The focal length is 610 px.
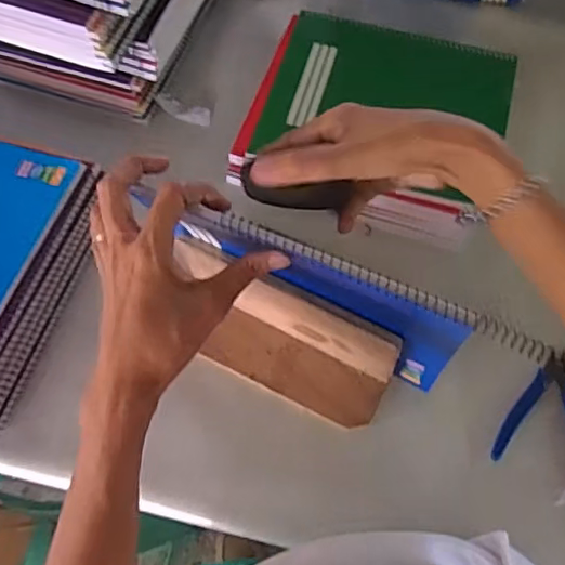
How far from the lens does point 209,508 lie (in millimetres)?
512

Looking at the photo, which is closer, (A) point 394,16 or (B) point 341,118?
(B) point 341,118

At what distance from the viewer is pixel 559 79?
24.53 inches

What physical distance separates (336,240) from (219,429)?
0.214 metres

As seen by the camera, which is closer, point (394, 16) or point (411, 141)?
point (411, 141)

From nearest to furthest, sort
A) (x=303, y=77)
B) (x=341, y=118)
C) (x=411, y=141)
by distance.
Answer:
(x=411, y=141)
(x=341, y=118)
(x=303, y=77)

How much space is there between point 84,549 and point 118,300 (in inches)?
5.33

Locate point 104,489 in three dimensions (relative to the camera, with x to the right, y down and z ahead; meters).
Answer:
(-0.095, 0.112, 0.359)

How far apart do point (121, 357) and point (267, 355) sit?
7.92 inches

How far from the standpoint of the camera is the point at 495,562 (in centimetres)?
43.2

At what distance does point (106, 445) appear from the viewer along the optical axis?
1.192 feet

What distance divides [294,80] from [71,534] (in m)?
0.453

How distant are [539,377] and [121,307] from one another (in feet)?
1.217

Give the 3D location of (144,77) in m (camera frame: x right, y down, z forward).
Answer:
(-0.132, -0.201, 0.601)

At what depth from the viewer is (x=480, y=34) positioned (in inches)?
25.95

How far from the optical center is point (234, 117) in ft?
2.146

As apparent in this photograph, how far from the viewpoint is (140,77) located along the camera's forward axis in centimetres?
59.7

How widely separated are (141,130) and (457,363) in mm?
411

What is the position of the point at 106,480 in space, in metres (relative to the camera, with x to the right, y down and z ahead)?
(-0.095, 0.108, 0.360)

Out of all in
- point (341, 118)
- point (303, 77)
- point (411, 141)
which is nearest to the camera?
point (411, 141)

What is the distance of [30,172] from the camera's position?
1.892ft

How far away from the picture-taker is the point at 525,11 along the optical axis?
66.9cm

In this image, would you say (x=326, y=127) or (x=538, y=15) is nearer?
(x=326, y=127)
